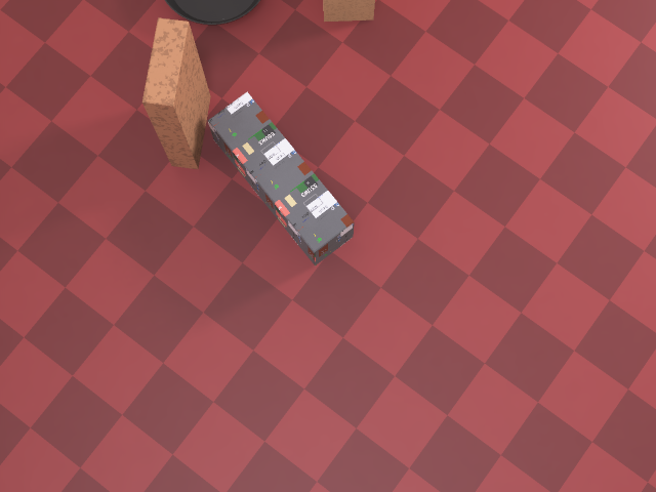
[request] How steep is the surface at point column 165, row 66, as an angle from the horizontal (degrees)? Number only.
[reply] 0
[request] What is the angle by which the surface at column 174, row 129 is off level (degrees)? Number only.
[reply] 90
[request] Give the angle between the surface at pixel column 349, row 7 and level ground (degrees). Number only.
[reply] 90
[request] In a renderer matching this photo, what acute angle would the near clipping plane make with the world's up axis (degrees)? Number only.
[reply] 76
